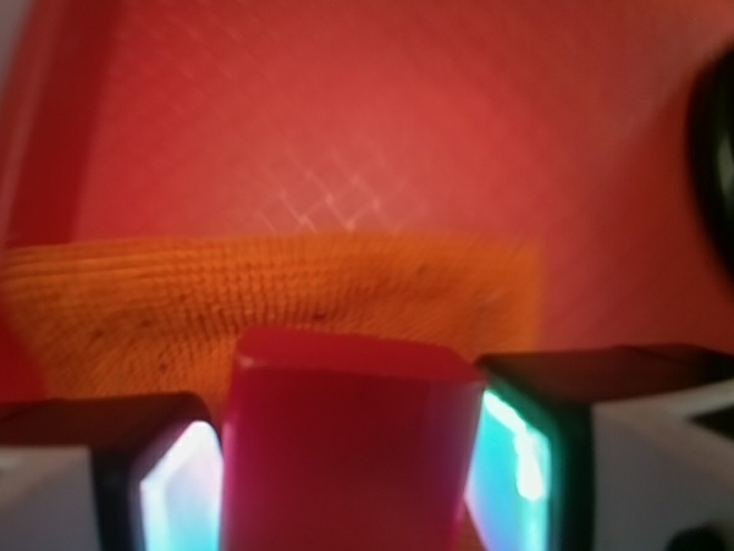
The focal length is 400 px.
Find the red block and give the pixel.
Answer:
[349,453]

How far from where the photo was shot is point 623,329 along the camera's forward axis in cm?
10.1

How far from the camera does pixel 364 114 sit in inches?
3.88

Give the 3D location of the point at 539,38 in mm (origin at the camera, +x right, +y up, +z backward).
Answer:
(46, 63, -105)

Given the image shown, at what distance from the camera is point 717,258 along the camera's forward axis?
4.13 inches

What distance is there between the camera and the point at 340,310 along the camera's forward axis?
0.095 meters

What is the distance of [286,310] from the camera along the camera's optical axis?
9.2 centimetres

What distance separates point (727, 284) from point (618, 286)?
34mm

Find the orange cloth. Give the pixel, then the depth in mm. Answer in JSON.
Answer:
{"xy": [213, 307], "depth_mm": 89}

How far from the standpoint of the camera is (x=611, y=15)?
0.109 metres

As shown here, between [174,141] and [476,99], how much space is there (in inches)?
2.99

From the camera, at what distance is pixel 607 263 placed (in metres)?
0.102

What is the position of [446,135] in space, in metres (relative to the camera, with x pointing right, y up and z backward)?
(0.020, 0.035, -0.100)

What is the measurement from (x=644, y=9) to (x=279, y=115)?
0.107 meters

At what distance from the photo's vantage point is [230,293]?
0.294 feet

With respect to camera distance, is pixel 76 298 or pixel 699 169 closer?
pixel 76 298

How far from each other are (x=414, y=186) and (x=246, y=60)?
2.08 inches

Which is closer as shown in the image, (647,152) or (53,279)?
(53,279)
